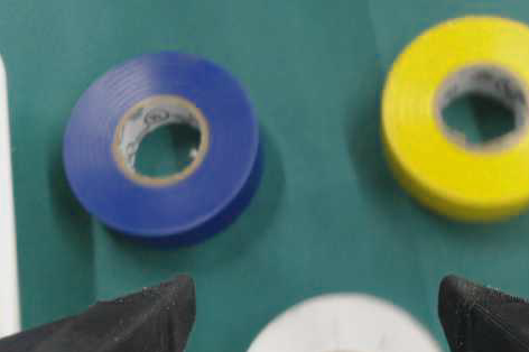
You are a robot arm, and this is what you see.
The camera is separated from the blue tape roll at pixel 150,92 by 275 millimeters.
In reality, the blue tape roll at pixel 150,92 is 75 millimeters wide.
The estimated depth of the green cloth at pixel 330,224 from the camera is 275 millimeters.
